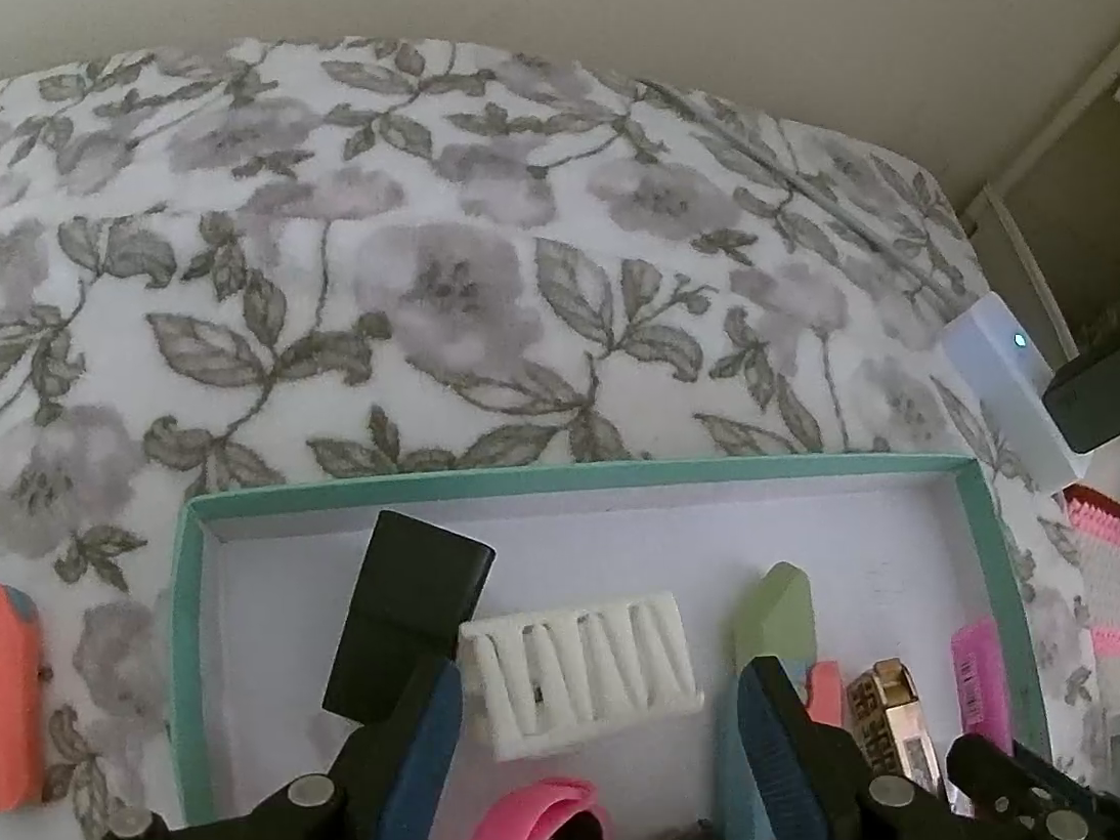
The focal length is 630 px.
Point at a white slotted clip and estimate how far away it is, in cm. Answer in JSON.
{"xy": [566, 677], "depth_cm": 13.5}
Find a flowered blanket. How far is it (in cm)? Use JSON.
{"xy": [77, 298], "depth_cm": 17.5}
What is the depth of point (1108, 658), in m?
0.280
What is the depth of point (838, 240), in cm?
30.3
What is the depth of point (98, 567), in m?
0.152
